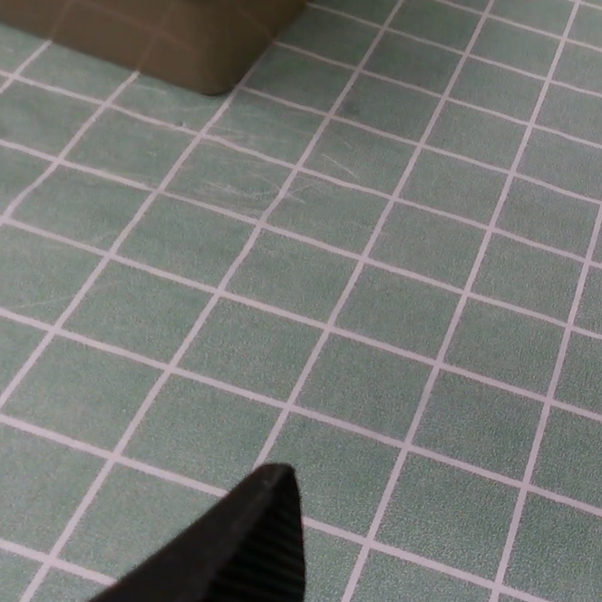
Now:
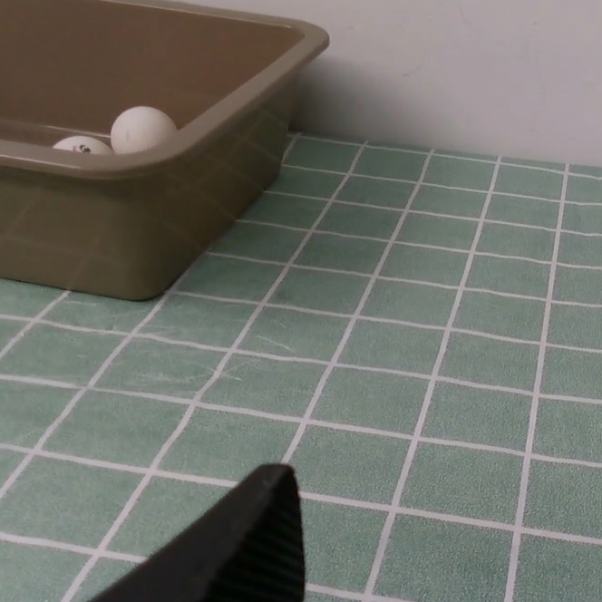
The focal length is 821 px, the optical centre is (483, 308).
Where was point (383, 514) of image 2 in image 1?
[427, 368]
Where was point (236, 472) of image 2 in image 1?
[297, 305]
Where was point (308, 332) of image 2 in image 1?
[373, 156]
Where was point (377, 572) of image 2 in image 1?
[417, 424]
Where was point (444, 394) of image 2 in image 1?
[498, 249]
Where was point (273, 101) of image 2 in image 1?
out of view
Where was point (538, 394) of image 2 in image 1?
[590, 262]
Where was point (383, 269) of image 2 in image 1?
[453, 90]
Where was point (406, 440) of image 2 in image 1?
[457, 294]
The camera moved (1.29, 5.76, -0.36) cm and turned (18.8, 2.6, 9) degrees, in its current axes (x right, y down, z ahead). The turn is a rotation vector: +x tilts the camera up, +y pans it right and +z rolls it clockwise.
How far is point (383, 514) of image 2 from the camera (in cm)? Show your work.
In image 1: (427, 368)
Lens distortion: small
Without the rotation = (427, 368) rotated by (-18.8, -2.6, -9) degrees = (416, 668)
Disparity in y = 668 - 514 = 154 px
Pixels from centre = 668 - 308 = 360 px
Depth = (focal length × move down - pixels from centre × move ahead) / disparity = (821 × 5.76 - 360 × (-0.36)) / 154 = (4728.96 - (-129.6)) / 154 = 4858.56 / 154 = 31.5 cm
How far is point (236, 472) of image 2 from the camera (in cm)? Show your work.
In image 1: (297, 305)
Lens distortion: small
Without the rotation = (297, 305) rotated by (-18.8, -2.6, -9) degrees = (269, 620)
Disparity in y = 620 - 472 = 148 px
Pixels from centre = 620 - 308 = 312 px
Depth = (focal length × move down - pixels from centre × move ahead) / disparity = (821 × 5.76 - 312 × (-0.36)) / 148 = (4728.96 - (-112.32)) / 148 = 4841.28 / 148 = 32.7 cm
